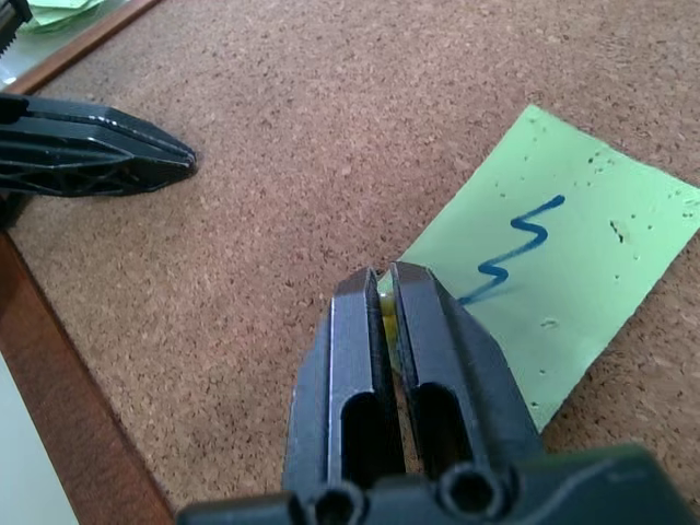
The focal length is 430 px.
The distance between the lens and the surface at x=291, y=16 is 8 inches.
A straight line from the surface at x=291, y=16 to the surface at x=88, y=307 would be 6 inches long.
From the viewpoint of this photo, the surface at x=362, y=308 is 3 inches away.
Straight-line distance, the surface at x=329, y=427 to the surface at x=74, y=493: 3 inches.
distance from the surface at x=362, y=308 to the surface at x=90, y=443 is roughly 3 inches
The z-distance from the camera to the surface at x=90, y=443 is 4 inches.
